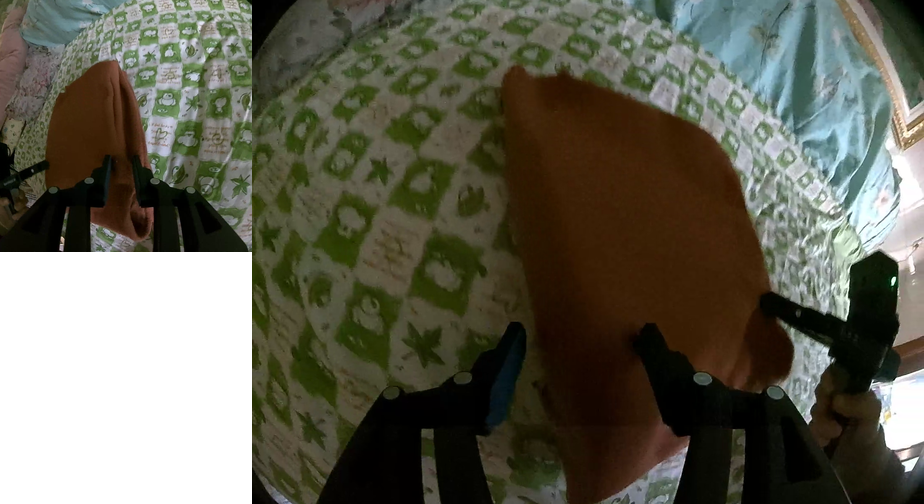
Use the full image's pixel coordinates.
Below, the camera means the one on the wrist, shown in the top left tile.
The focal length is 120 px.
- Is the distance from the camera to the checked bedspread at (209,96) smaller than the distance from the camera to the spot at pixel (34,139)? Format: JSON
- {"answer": true}
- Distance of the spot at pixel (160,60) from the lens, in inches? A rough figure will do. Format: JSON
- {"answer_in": 7}
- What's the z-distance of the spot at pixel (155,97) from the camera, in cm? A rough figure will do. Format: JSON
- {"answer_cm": 17}
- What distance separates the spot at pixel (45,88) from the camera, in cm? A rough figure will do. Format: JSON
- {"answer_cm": 46}
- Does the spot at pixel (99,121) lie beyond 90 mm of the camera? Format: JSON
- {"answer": true}
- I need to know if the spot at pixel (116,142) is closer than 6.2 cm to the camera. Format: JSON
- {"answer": false}
